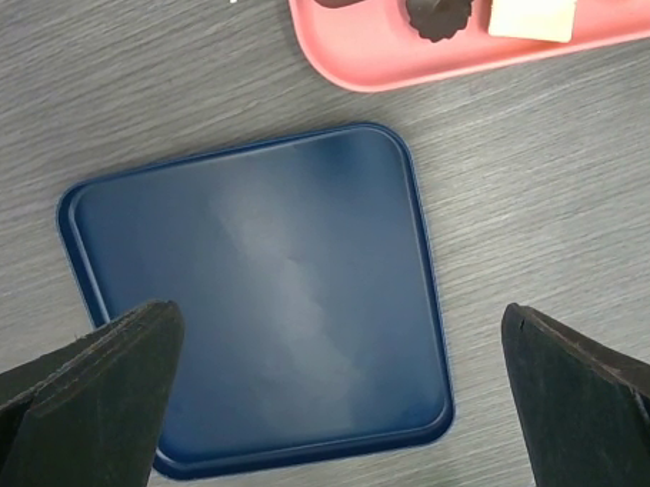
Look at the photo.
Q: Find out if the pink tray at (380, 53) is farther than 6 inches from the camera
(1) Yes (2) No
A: (1)
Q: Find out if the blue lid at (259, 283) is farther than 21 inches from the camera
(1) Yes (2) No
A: (2)
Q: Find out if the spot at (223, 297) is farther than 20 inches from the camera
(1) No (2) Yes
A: (1)
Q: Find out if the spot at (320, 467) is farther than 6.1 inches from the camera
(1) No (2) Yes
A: (2)
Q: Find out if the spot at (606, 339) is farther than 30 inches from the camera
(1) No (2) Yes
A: (1)
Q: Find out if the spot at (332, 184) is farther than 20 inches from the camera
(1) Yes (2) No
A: (2)
